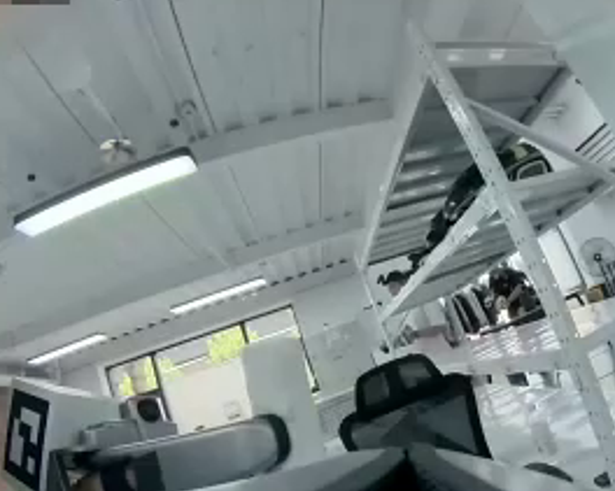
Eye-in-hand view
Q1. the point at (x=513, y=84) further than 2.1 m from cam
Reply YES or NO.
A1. NO.

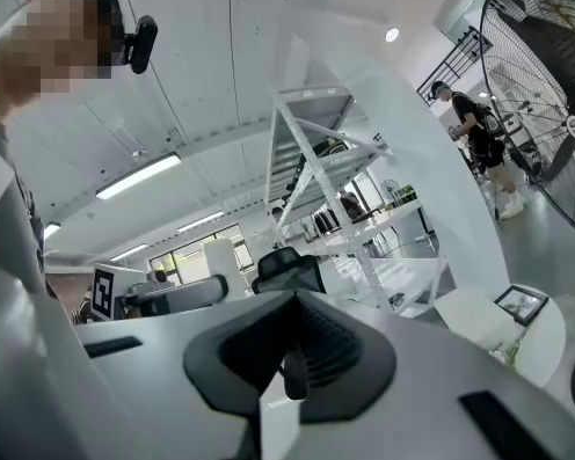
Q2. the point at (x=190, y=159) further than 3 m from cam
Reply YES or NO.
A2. NO.

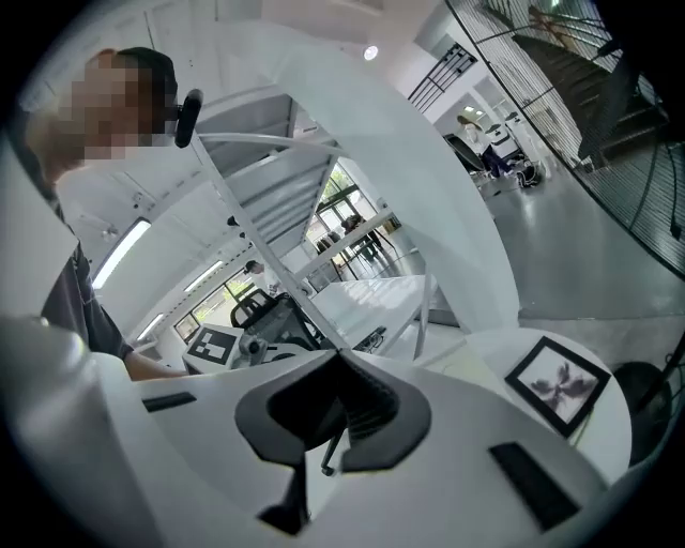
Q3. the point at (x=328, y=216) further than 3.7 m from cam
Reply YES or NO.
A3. YES.

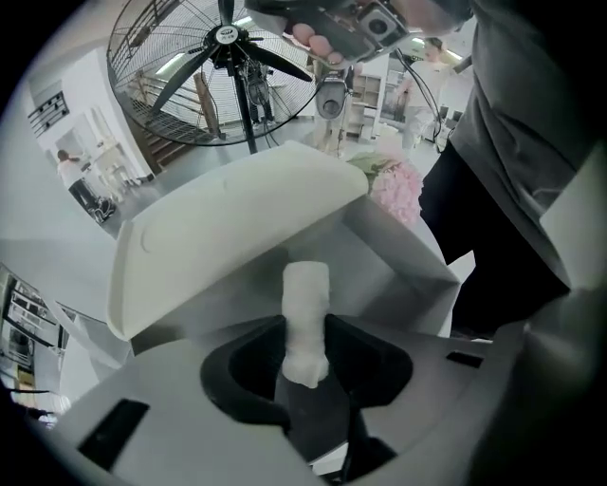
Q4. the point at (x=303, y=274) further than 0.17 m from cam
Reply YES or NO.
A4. NO.

